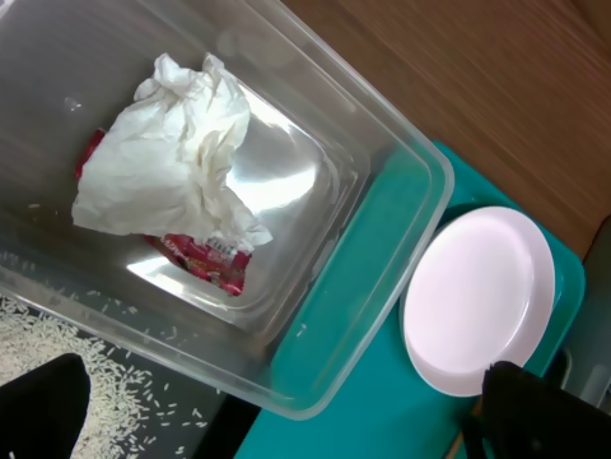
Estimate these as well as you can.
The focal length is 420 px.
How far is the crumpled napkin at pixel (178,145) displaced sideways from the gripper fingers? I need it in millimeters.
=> Left by 69 millimeters
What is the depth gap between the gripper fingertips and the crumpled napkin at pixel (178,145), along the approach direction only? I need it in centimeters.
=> Approximately 18.5 centimeters
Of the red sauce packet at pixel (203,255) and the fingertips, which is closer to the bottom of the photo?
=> The fingertips
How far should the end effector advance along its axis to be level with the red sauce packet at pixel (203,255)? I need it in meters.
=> Approximately 0.166 meters
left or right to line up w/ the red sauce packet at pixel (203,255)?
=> Left
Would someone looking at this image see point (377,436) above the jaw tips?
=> No
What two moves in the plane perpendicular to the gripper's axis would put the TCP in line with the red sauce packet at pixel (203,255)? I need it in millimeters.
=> Left by 56 millimeters, down by 62 millimeters
